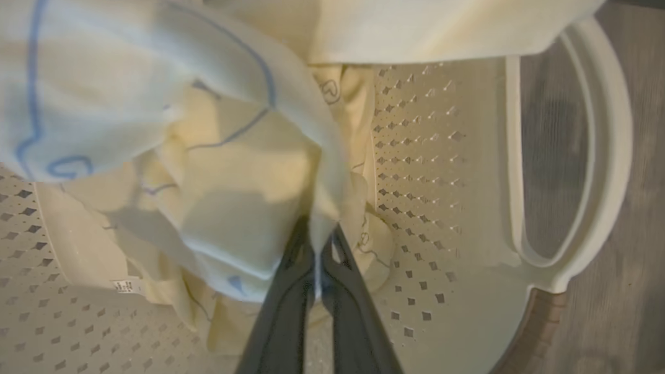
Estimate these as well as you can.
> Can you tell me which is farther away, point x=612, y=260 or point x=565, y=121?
point x=612, y=260
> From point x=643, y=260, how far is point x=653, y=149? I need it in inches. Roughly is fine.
about 5 inches
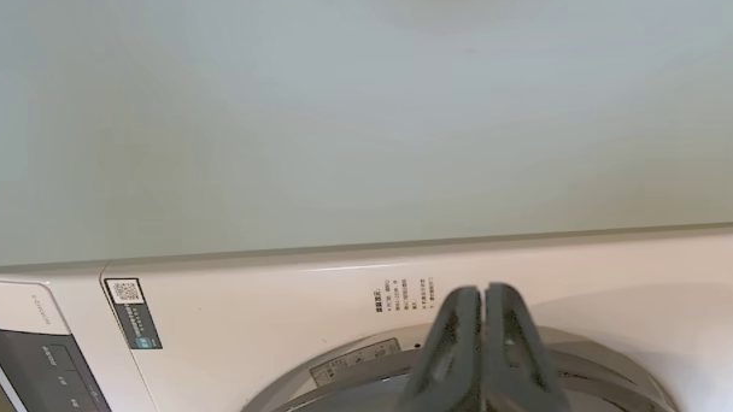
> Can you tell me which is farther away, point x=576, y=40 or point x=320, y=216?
point x=320, y=216
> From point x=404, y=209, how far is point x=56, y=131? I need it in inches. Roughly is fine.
about 9 inches
